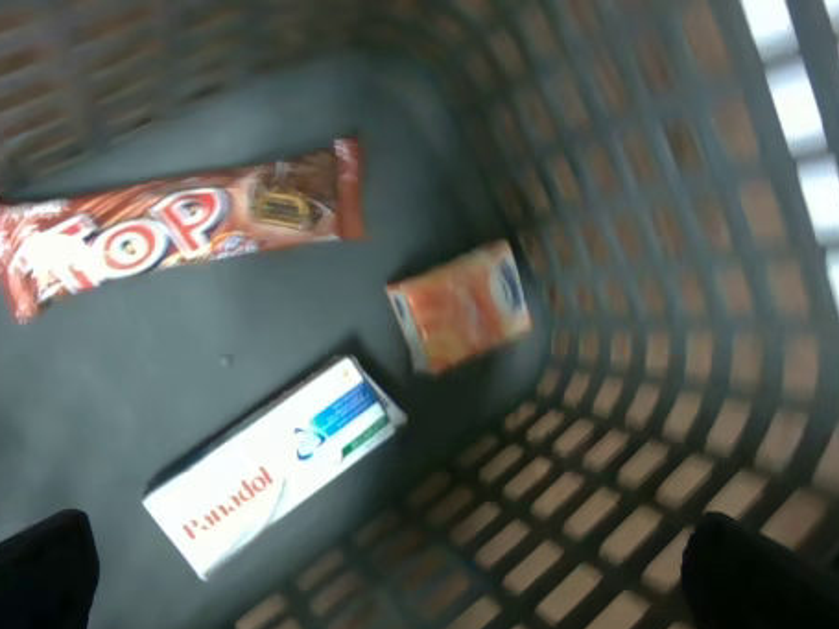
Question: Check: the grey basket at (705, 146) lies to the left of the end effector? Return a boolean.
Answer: False

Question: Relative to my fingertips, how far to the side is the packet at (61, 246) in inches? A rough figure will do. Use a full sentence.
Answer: The lateral offset of the packet at (61, 246) from the gripper fingertips is 6 inches left.

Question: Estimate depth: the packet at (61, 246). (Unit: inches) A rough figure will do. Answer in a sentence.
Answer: The distance from the camera to the packet at (61, 246) comes out to 10 inches.

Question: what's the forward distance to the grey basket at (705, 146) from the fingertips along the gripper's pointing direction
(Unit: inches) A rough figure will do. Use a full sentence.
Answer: Moving straight along its axis, the tool tip reaches the level of the grey basket at (705, 146) after 7 inches.

